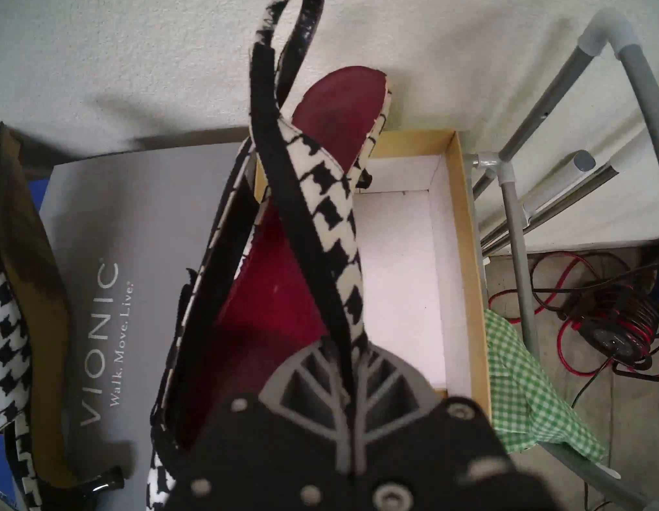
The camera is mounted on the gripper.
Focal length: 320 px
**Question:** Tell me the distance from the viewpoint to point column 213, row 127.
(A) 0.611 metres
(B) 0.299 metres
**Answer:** B

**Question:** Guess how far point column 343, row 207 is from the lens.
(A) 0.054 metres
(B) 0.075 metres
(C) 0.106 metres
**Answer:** C

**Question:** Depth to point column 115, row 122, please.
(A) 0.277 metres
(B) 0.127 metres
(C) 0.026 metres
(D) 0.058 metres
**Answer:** A

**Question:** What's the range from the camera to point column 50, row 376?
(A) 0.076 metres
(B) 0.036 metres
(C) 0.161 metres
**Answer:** C

